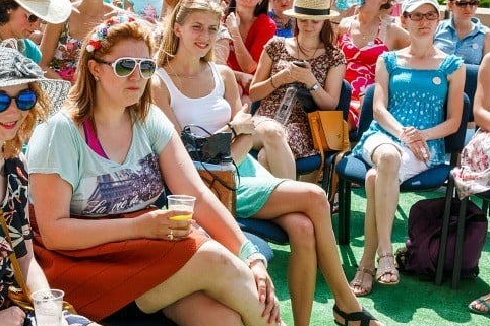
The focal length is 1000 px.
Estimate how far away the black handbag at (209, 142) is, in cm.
432.0
